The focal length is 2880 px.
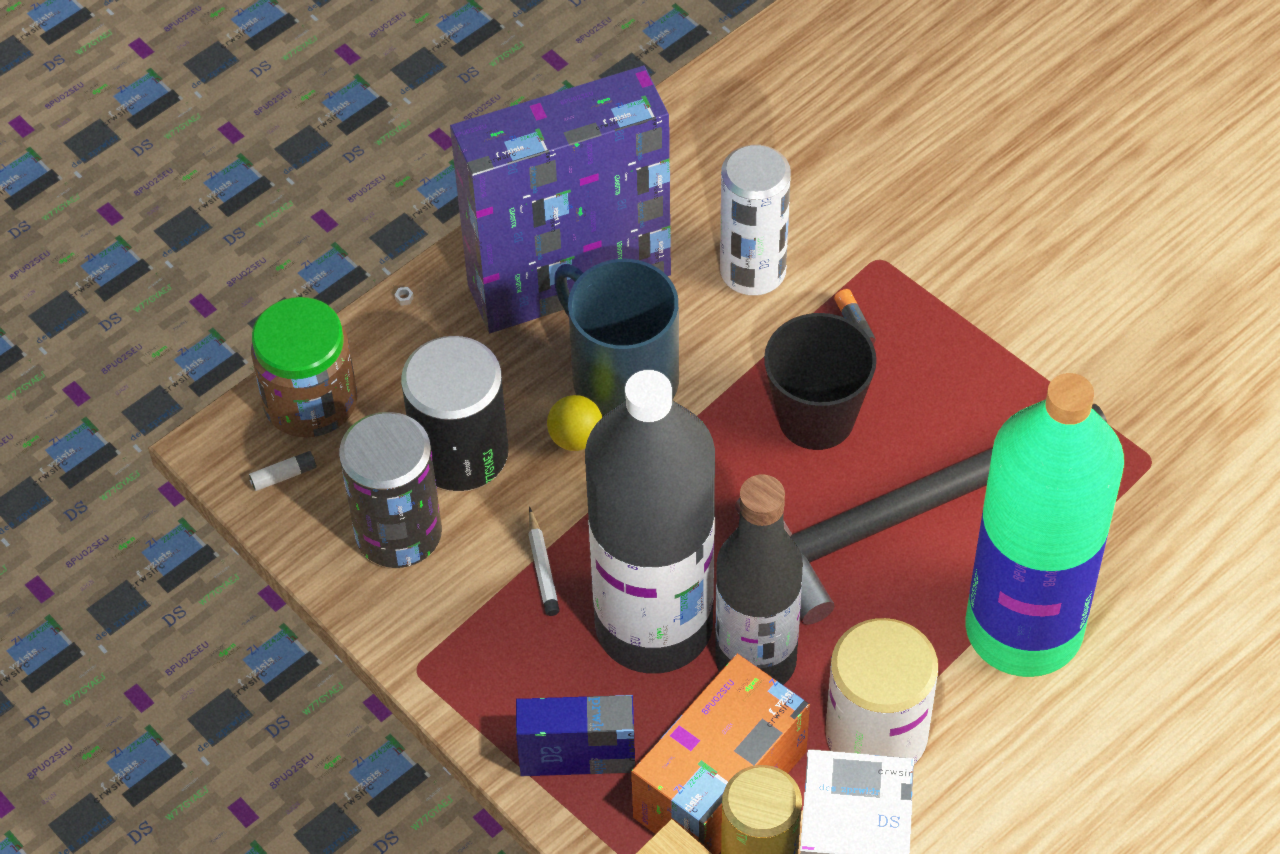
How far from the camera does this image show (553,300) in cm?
228.0

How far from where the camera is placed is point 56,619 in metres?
3.068

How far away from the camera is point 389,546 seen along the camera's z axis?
2.138 m

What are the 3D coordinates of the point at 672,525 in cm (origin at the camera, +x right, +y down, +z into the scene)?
(2.2, 6.6, 194.5)

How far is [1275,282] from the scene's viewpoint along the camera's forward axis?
2300 mm

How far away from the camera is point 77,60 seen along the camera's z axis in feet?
11.447

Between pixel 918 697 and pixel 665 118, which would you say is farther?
pixel 665 118

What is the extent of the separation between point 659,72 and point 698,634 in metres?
1.484

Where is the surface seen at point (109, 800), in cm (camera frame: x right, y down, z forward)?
(-54.3, 38.2, 295.2)

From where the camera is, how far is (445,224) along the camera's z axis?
3345mm

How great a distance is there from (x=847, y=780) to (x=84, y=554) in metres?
1.474

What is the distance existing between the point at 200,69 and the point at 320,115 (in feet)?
0.545

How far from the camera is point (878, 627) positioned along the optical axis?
6.595 feet

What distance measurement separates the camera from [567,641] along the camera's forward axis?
2133 mm

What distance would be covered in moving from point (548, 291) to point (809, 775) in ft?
1.871

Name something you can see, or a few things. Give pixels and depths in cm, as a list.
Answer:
- nut (402,292): 230.4 cm
- ball (572,421): 219.1 cm

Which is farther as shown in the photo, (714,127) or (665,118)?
(714,127)

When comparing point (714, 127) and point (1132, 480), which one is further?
point (714, 127)
